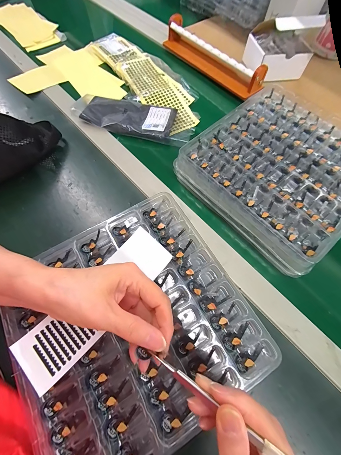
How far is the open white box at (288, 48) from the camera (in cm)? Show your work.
Edge pixels: (243, 63), (324, 15)
Actual size ≈ 21.5 cm
Apparent size = √((324 - 243)² + (63 - 15)²) = 94 px
Focal length ≈ 200 px
Distance from the camera = focal length × actual size / apparent size = 200 × 21.5 / 94 = 45.7 cm
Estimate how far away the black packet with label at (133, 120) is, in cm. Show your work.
Edge pixels: (73, 107), (194, 131)
Actual size ≈ 25.9 cm
Apparent size = √((194 - 73)² + (131 - 107)²) = 123 px
Distance from the camera = focal length × actual size / apparent size = 200 × 25.9 / 123 = 42.1 cm
